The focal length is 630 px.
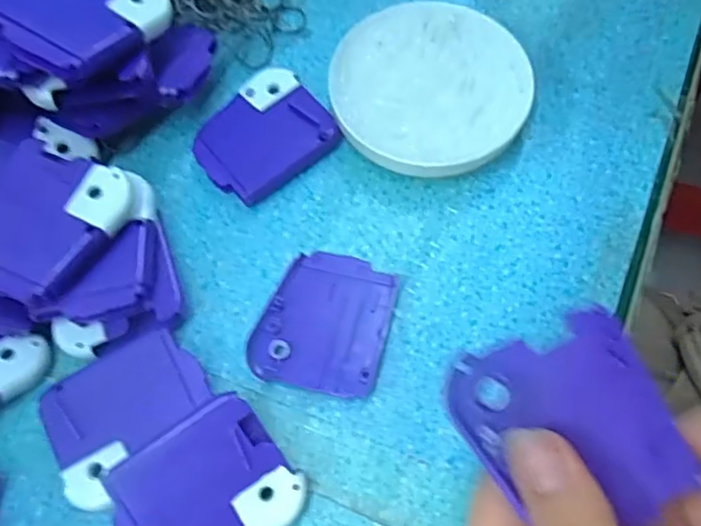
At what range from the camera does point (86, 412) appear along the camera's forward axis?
24.3cm

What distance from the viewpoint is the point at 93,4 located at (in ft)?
0.847

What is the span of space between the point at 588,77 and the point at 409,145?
10.3 cm

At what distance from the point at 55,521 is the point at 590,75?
31.0 cm

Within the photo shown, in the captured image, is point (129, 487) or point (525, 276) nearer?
point (129, 487)

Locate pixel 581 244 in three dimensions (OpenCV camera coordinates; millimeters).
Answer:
(102, -8, 278)

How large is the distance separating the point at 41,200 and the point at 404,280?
150 millimetres

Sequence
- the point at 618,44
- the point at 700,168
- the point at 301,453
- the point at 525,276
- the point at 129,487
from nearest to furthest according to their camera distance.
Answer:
the point at 129,487 → the point at 301,453 → the point at 525,276 → the point at 618,44 → the point at 700,168

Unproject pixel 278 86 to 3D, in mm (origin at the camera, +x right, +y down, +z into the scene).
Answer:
(-34, -84, 304)

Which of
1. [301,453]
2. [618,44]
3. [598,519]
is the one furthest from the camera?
[618,44]

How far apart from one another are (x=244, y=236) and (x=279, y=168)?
35 millimetres

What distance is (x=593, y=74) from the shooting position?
12.46 inches

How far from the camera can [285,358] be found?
0.835ft

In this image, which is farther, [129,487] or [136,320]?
[136,320]

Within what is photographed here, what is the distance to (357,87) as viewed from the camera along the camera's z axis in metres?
0.289

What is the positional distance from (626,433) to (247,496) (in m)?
0.130

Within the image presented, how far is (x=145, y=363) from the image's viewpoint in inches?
9.81

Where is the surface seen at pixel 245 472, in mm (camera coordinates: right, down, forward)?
(-38, 75, 227)

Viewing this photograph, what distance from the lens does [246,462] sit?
22.7cm

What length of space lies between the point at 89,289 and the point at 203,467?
82mm

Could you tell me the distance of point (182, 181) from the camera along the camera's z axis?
29.7cm

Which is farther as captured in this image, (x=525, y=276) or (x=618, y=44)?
(x=618, y=44)

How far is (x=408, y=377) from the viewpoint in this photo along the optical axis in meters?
0.257
